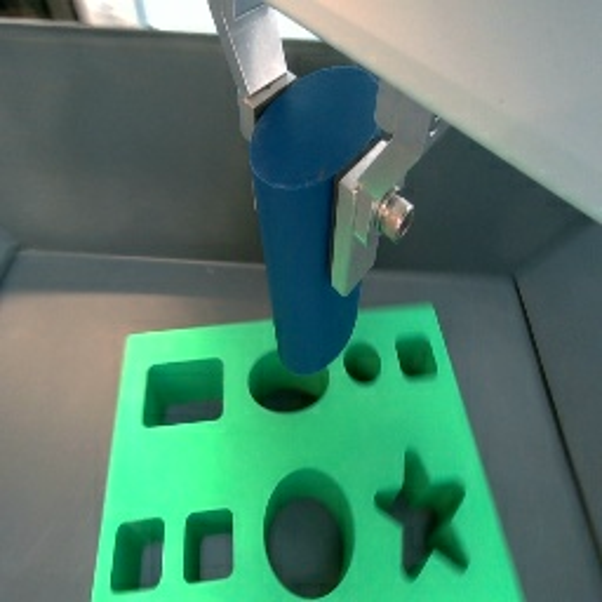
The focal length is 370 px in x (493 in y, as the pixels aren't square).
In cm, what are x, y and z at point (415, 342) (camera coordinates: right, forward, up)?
(9.1, 27.7, -2.3)

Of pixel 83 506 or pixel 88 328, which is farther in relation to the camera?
pixel 88 328

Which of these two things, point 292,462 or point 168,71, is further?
point 168,71

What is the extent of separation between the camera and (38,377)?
0.302 meters

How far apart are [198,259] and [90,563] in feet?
0.671

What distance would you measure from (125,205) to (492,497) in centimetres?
35.3

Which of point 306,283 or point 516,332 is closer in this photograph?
point 306,283

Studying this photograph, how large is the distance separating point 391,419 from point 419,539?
0.070 metres

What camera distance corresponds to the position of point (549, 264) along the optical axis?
0.336 m

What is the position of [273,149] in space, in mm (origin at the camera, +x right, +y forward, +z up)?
(-7, 129, 40)

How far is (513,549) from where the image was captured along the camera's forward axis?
0.834 ft

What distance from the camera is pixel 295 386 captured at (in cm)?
29.3

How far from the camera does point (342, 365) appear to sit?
25.9 cm

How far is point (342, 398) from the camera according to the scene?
247 millimetres

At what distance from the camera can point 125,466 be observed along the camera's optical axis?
0.731ft

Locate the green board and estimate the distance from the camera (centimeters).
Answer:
(236, 462), 22.6 centimeters

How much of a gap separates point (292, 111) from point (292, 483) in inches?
6.82

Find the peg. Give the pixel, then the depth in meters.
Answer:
(304, 224), 0.127 meters

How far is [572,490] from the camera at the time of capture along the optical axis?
27.4 centimetres
